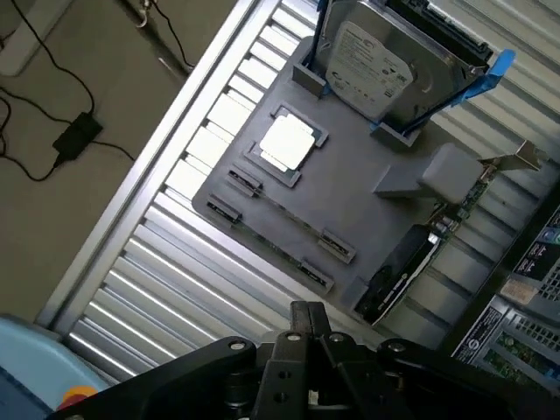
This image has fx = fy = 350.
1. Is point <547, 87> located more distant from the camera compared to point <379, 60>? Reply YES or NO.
YES
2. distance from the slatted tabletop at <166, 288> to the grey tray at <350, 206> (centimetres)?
20.6 cm
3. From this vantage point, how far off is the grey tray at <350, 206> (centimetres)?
34.2 cm
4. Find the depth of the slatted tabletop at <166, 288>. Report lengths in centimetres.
35.6 cm
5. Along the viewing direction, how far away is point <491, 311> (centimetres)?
33.2 cm
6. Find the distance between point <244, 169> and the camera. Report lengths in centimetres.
34.0 cm
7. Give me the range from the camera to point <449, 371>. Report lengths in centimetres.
9.0 cm
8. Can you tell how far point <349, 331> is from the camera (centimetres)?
35.2 cm
